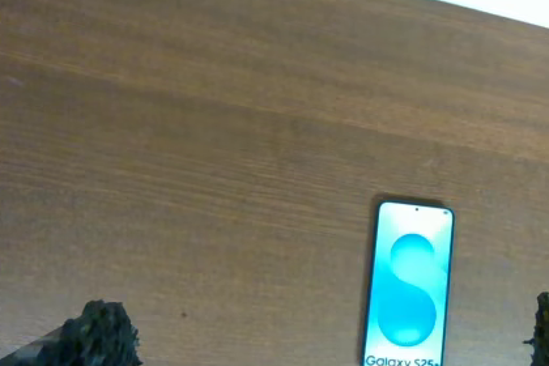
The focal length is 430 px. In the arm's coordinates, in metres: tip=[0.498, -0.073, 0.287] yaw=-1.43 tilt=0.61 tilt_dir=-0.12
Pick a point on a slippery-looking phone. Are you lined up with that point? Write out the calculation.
Slippery-looking phone: at (412, 243)
Spot straight below the gripper: (277, 254)
Offset right in the picture ≈ 0.126 m
Offset up in the picture ≈ 0.010 m
Picture right, in the arm's axes = (cos(yaw), sin(yaw)) = (cos(-1.43), sin(-1.43)) = (0.140, -0.990)
Picture up, in the arm's axes = (-sin(yaw), cos(yaw)) = (0.990, 0.140)
Move = offset right × picture right + offset up × picture up = 0.126 × (0.140, -0.990) + 0.010 × (0.990, 0.140) = (0.028, -0.123) m
Goal = tip + move = (0.498, -0.073) + (0.028, -0.123) = (0.526, -0.196) m
Length of the move = √(0.028² + (-0.123)²) = 0.126 m
Lined up (within 0.02 m)? 0.126 ≥ 0.02, so no
